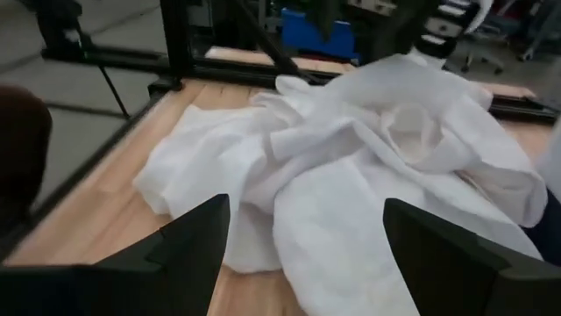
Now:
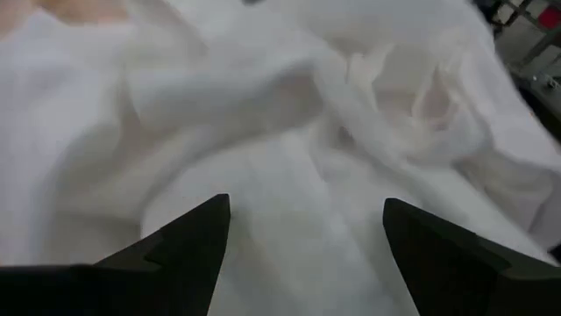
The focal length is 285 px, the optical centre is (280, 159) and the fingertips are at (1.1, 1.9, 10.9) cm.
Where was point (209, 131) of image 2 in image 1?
[305, 159]
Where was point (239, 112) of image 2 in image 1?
[318, 149]
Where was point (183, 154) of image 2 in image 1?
[293, 171]
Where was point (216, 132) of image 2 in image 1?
[308, 160]
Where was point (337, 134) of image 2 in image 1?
[372, 157]
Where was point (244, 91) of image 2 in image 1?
[320, 139]
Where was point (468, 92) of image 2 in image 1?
[454, 128]
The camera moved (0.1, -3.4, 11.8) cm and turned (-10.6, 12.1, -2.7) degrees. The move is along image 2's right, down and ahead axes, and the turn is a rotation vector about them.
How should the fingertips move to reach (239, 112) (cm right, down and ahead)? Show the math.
Same point in image 1: (318, 149)
Lens distortion: small
Without the rotation = (318, 149) rotated by (10.6, -12.1, 2.7) degrees = (259, 96)
Shift in x = 259 − 239 = 20 px
Pixels from centre = 259 − 280 = -21 px
Depth = (focal length × move right − pixels from centre × move ahead) ÷ shift = (285 × 0.1 − (-21) × 11.8) ÷ 20 = (28.5 − (-247.8)) ÷ 20 = 276.3 ÷ 20 = 13.8 cm
Right of the camera = (x − centre x) × depth ÷ focal length = (239 − 280) × 13.8 ÷ 285 = -2.0 cm
Down from the camera = (y − centre y) × depth ÷ focal length = (112 − 159) × 13.8 ÷ 285 = -2.3 cm
Offset = (right, down, depth) − fingertips = (-2.0, -2.3, 13.8) − (1.1, 1.9, 10.9) = (-3.1, -4.2, 2.9) cm
Between the fingers? no
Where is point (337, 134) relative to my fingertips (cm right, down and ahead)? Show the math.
Same point in image 1: (372, 157)
Lens distortion: small
Without the rotation = (372, 157) rotated by (10.6, -12.1, 2.7) degrees = (311, 108)
Shift in x = 311 − 337 = -26 px
Pixels from centre = 311 − 280 = 31 px
Depth = (focal length × move right − pixels from centre × move ahead) ÷ shift = (285 × 0.1 − 31 × 11.8) ÷ (-26) = (28.5 − 365.8) ÷ (-26) = -337.3 ÷ (-26) = 13.0 cm
Right of the camera = (x − centre x) × depth ÷ focal length = (337 − 280) × 13.0 ÷ 285 = 2.6 cm
Down from the camera = (y − centre y) × depth ÷ focal length = (134 − 159) × 13.0 ÷ 285 = -1.1 cm
Offset = (right, down, depth) − fingertips = (2.6, -1.1, 13.0) − (1.1, 1.9, 10.9) = (1.5, -3.0, 2.1) cm
Between the fingers? no
